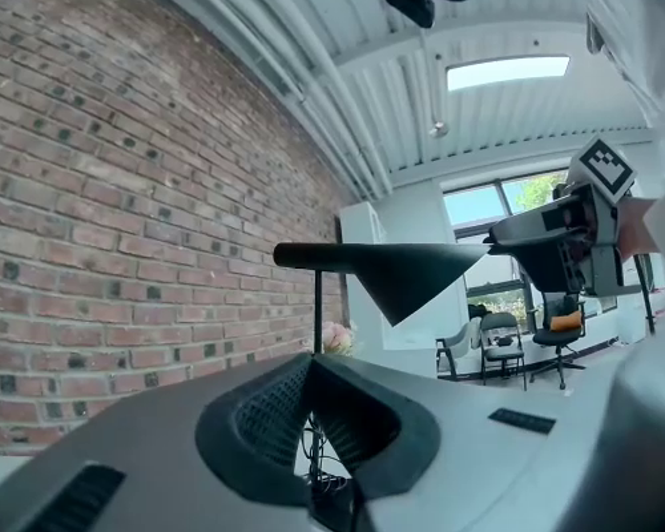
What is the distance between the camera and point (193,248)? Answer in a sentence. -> The distance between the lens and point (193,248) is 54.8 cm.
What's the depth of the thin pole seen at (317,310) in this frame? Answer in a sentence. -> Relative to the camera, the thin pole seen at (317,310) sits at a depth of 30.3 cm.
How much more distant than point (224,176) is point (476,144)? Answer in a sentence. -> Measured from the camera, point (476,144) sits behind point (224,176) by 152.5 cm.
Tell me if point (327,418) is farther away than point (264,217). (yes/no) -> no
